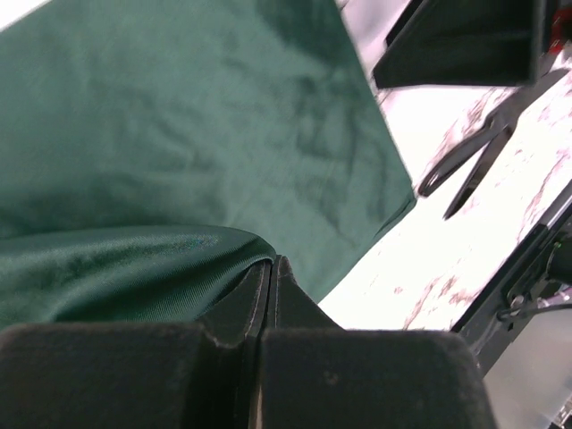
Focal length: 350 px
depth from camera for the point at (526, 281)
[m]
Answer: 0.449 meters
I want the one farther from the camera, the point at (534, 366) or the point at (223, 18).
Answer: The point at (534, 366)
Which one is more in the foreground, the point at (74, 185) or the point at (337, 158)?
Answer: The point at (74, 185)
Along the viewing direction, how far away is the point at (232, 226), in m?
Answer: 0.223 meters
